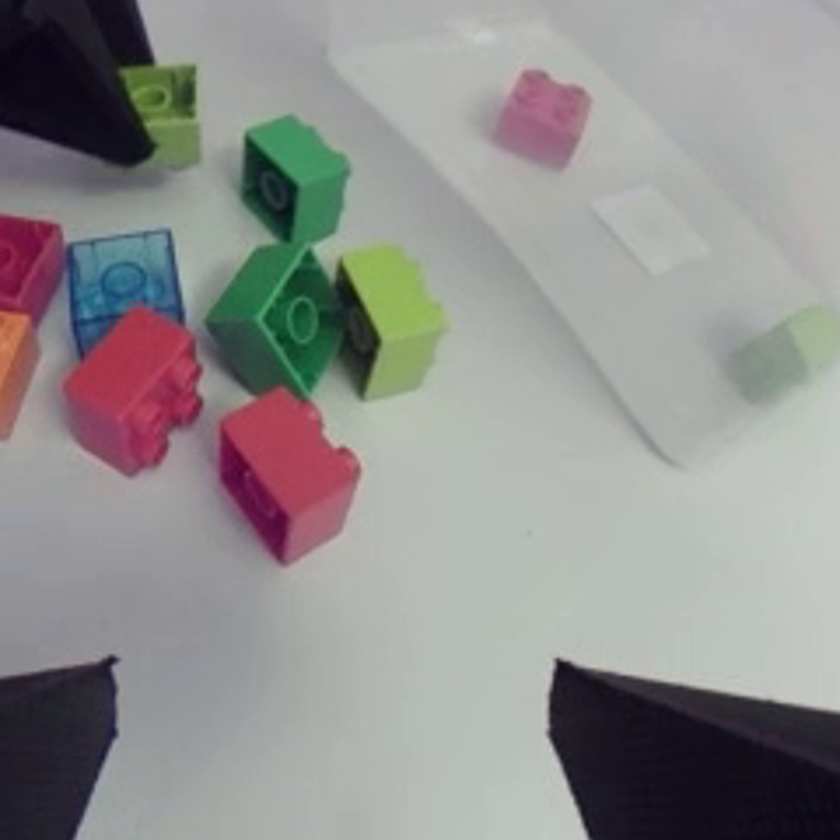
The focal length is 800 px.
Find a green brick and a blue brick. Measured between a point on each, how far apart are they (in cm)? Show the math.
Green brick: pixel (278, 313), depth ≈ 21.1 cm
Blue brick: pixel (120, 267), depth ≈ 21.9 cm
Difference across the image ≈ 5.0 cm
Depth difference = 21.9 - 21.1 = 0.8 cm
Distance = √(difference across the image² + depth difference²) = √(5.0² + 0.8²) = 5.1 cm
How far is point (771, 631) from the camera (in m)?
0.218
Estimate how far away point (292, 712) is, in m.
0.191
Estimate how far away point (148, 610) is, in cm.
19.8
